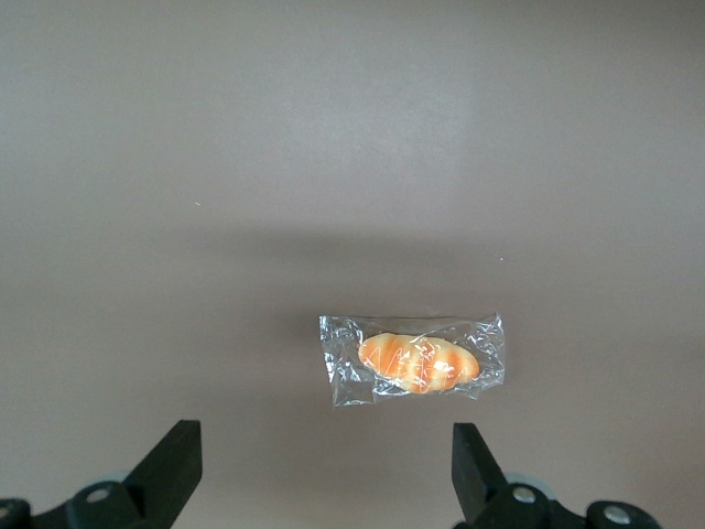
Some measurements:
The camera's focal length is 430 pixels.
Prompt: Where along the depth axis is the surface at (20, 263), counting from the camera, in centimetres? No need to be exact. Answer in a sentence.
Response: It's about 47 centimetres away.

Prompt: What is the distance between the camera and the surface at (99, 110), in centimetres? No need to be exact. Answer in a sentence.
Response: Its depth is about 43 centimetres.

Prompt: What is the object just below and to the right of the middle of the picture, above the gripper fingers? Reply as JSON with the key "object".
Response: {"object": "bread roll in a clear plastic wrapper"}

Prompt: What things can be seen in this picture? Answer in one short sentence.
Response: A bread roll in a clear plastic wrapper lies on a plain grey surface, with two black gripper fingers at the bottom edge.

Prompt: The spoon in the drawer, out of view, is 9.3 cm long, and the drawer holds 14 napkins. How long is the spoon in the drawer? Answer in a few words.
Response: 9.3 cm long

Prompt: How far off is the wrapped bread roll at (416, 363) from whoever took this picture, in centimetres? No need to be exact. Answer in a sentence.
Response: That's 45 centimetres.

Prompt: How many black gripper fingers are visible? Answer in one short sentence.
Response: There are two black gripper fingers visible.

